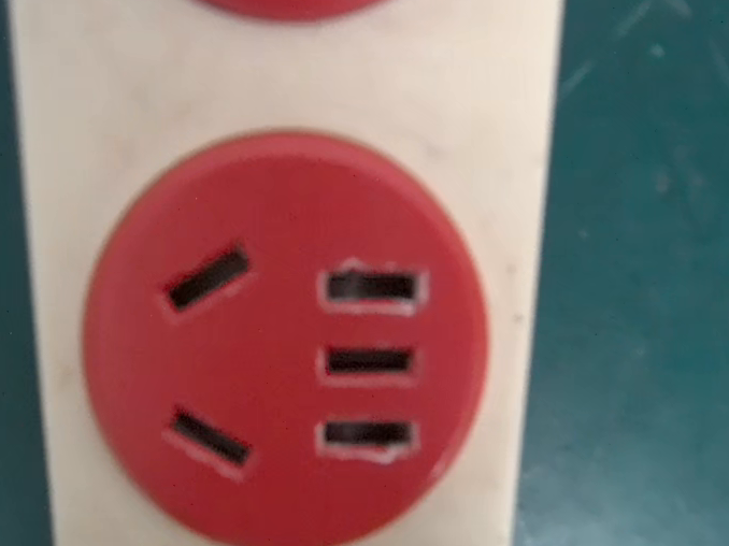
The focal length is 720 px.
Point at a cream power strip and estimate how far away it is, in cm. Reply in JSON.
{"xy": [284, 90], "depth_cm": 5.8}
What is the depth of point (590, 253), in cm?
9.1
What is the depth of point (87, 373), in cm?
6.1
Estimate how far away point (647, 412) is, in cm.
9.7
